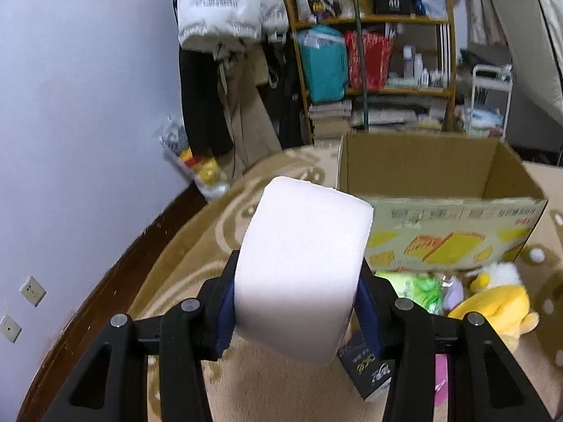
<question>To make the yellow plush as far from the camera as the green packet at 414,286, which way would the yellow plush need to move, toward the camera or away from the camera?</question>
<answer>Away from the camera</answer>
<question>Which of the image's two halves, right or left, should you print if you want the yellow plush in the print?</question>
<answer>Right</answer>
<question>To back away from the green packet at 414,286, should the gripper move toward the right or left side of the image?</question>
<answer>Left</answer>
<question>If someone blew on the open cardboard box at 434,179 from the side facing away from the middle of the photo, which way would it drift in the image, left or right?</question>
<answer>Left</answer>
